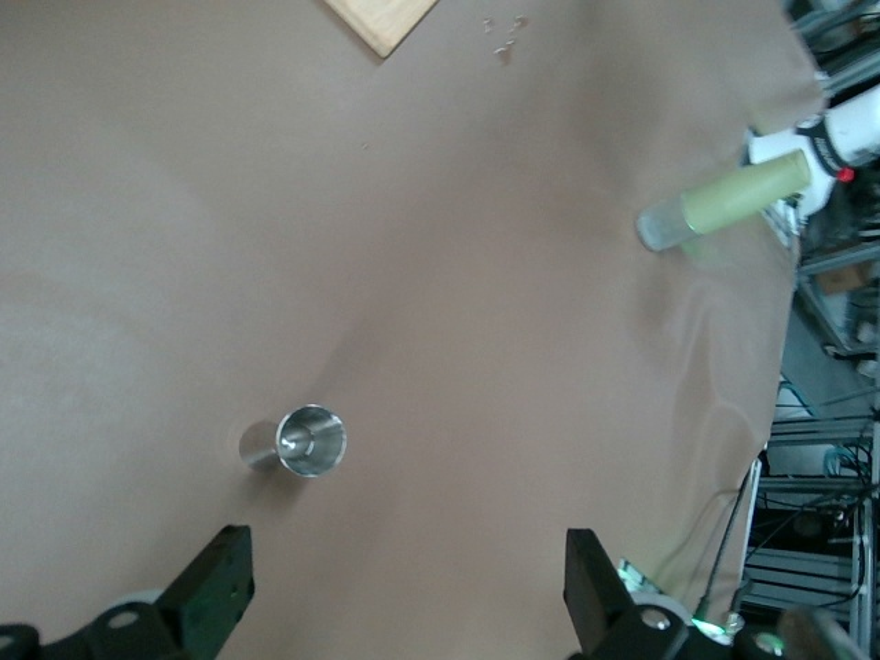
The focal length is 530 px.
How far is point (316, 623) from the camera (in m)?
0.444
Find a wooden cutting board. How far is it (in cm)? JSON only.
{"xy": [382, 21], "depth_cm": 59.5}
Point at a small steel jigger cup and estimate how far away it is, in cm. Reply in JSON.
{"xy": [305, 440], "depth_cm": 37.9}
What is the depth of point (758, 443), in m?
0.909
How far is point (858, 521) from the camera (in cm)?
132.0
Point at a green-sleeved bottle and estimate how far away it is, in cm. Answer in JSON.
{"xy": [722, 202], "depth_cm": 73.1}
